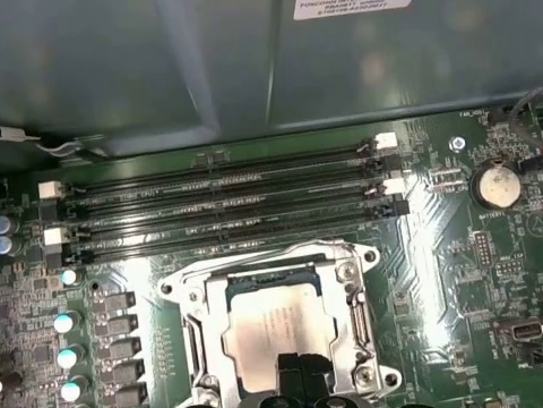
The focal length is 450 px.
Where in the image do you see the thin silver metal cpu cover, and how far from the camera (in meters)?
(352, 322), 0.199 meters

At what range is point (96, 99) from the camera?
0.150 meters

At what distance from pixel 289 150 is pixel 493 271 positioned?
113 mm

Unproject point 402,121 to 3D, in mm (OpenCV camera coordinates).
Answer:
(63, -40, 217)

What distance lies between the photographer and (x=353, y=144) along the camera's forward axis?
212mm

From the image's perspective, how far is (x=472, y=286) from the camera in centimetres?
21.0

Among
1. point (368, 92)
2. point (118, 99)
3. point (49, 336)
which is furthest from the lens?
point (49, 336)

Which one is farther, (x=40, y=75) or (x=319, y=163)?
(x=319, y=163)

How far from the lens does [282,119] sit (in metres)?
0.198

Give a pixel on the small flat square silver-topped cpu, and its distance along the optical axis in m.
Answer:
(277, 331), 0.196 m

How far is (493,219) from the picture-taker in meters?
0.214

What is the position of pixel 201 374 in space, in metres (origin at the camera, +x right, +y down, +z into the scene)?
(-0.030, 0.075, 0.196)

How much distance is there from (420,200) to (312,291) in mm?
68

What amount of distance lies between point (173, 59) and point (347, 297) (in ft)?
0.415

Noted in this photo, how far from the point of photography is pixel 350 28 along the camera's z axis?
123mm

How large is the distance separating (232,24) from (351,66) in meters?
0.053

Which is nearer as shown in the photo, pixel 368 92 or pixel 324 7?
pixel 324 7

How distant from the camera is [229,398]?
193mm

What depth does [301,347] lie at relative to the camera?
0.643ft
